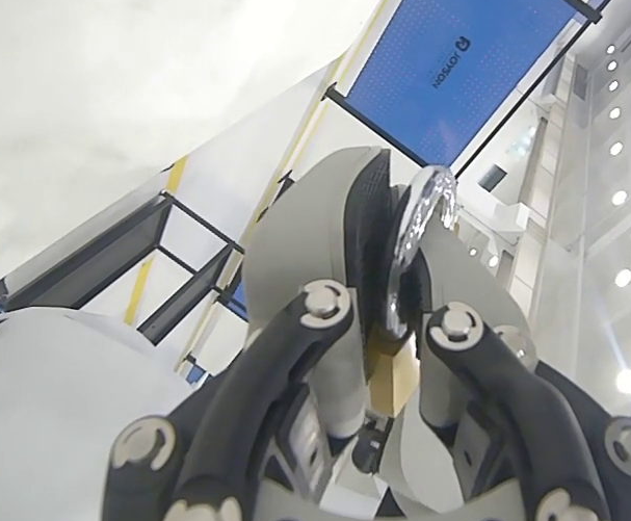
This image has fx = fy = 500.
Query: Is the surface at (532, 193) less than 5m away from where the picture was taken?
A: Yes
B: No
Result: B
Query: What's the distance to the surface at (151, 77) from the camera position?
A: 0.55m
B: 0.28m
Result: B
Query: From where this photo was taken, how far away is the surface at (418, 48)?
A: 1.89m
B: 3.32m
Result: B
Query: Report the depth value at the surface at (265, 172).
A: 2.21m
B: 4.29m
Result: B
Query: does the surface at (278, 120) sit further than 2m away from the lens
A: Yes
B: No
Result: A
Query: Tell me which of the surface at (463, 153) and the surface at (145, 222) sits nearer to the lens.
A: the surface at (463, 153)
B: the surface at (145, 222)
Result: B
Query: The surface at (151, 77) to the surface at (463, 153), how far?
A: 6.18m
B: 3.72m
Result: B
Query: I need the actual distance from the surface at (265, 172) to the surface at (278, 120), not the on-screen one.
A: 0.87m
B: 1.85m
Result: A
